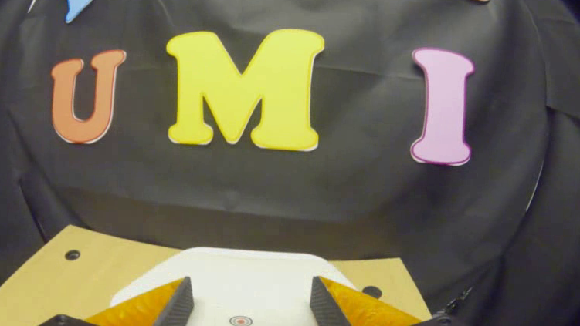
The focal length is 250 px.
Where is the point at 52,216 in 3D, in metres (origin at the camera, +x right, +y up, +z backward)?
(-0.893, -0.224, -0.589)

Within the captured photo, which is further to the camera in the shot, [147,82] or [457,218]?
[457,218]

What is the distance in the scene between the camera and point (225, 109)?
520 millimetres

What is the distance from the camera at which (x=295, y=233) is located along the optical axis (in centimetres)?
60.8

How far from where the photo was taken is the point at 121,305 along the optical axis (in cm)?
8.2

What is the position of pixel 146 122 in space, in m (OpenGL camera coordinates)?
(-0.345, 0.119, -0.522)

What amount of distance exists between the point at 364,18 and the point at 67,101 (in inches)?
32.40

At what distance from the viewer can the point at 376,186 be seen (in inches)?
21.89

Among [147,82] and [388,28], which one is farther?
[147,82]

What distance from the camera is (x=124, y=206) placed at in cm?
57.9

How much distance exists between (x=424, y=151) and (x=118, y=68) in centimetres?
77.7

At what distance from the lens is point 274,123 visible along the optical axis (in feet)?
1.739

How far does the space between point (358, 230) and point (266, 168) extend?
300 millimetres

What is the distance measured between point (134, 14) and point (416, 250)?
1.089m

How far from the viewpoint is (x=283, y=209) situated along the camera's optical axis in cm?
58.5

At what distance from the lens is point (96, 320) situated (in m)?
0.059

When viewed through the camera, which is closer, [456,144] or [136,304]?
[136,304]
